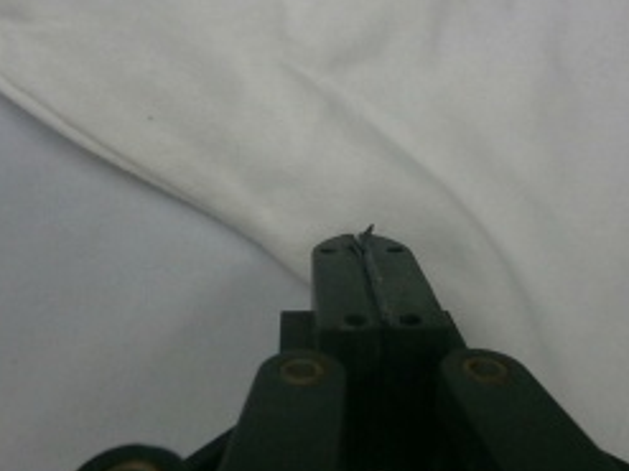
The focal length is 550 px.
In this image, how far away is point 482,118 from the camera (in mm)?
121

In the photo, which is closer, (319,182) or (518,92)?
(319,182)

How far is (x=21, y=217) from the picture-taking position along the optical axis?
0.364ft

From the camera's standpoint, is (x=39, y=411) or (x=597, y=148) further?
(x=597, y=148)

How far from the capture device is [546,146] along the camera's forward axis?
0.399 ft

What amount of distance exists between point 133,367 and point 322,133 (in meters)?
0.059

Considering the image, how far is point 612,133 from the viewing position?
0.409 feet

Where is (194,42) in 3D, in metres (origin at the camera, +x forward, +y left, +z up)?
(0.122, 0.026, 0.042)

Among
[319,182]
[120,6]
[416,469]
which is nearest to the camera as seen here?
[416,469]

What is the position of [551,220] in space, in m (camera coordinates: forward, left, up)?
(0.118, -0.050, 0.003)

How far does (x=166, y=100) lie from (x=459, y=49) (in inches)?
2.61

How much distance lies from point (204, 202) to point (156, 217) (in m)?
0.011

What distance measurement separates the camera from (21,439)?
3.99 inches

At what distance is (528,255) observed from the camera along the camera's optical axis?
0.115 metres

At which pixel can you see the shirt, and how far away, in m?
[485,103], 0.122 m

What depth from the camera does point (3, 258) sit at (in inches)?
4.28

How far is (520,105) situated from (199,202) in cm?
7.3

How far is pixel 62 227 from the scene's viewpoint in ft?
0.365
